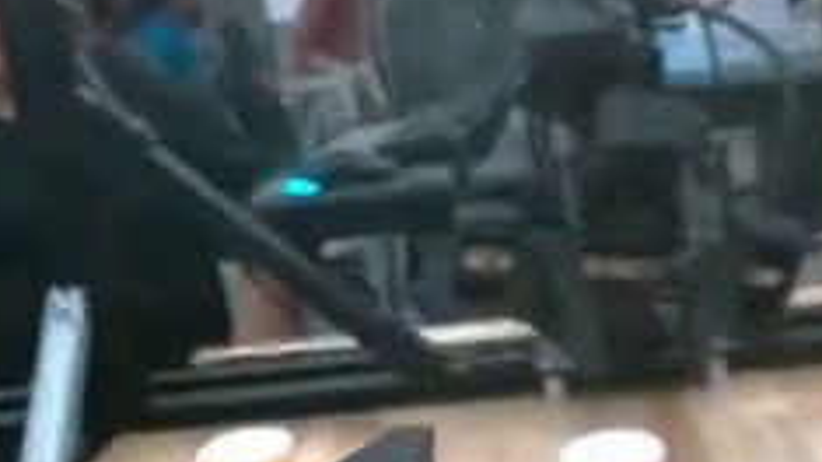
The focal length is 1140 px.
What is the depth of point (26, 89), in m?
0.731
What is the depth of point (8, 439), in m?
0.801
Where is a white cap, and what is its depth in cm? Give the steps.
Location: (613, 456)
Edges: (561, 456), (662, 456)
Span in the image = 662 - 561 = 101 px
Physical span ≈ 4.6 cm
Depth = focal length · physical span / span in the image = 1140 · 4.6 / 101 = 51.9 cm
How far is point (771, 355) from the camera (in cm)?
77.2
